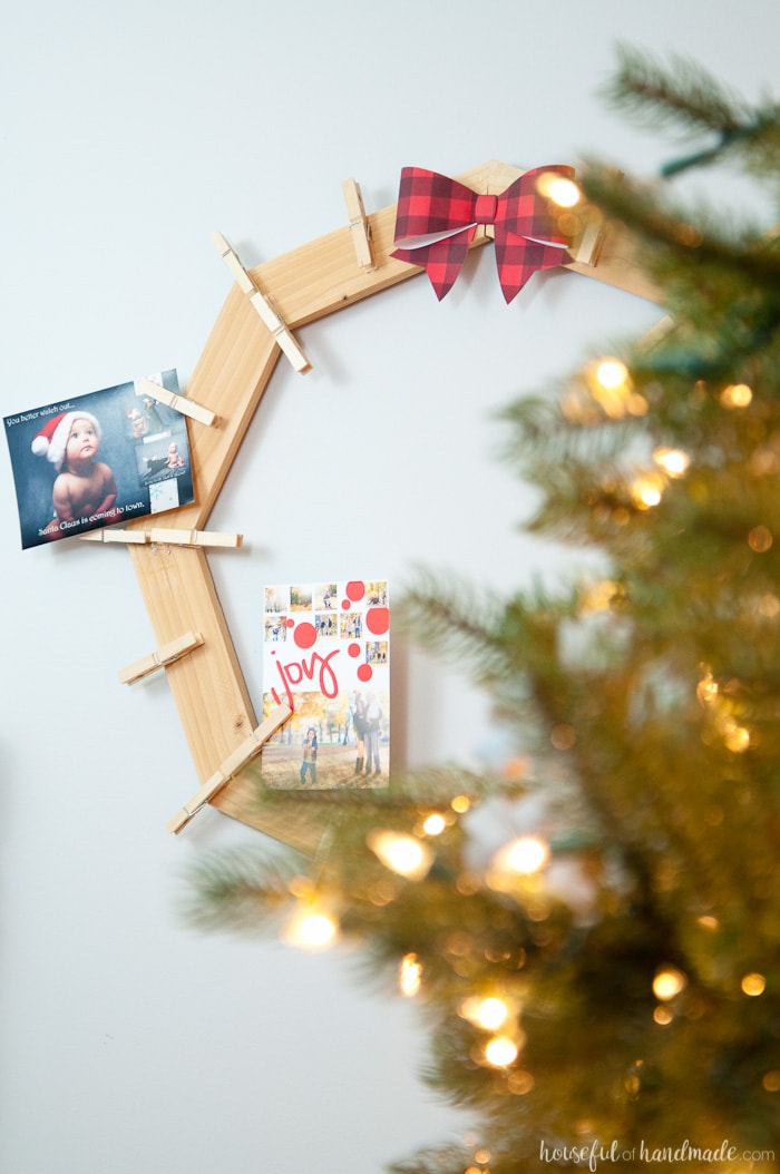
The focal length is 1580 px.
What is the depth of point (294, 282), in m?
1.41
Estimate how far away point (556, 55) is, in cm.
135.2
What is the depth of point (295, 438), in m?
1.41
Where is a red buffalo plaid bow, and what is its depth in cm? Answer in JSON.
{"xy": [457, 222], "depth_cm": 133.0}
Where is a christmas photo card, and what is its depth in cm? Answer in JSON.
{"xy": [328, 685], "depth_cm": 136.5}
